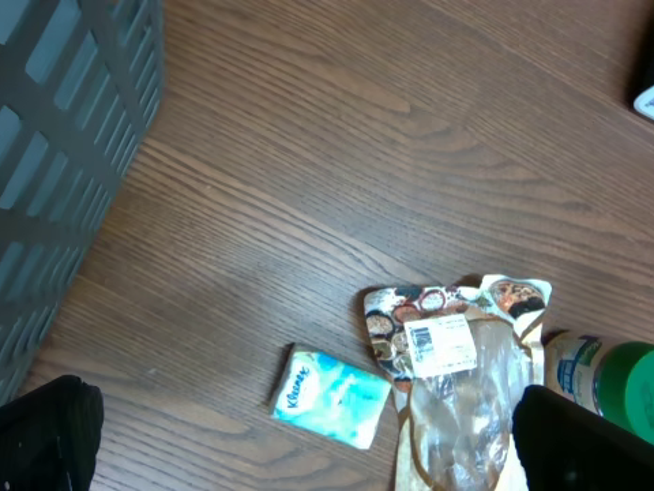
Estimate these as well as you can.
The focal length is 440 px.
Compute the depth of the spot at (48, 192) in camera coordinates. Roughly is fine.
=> 18 centimeters, roughly.
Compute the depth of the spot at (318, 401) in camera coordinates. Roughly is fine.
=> 31 centimeters, roughly.
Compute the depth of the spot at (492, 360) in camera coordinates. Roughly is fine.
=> 34 centimeters, roughly.
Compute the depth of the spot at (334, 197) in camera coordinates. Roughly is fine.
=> 35 centimeters, roughly.
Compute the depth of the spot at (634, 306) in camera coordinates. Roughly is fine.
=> 41 centimeters, roughly.
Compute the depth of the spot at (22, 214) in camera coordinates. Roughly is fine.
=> 16 centimeters, roughly.
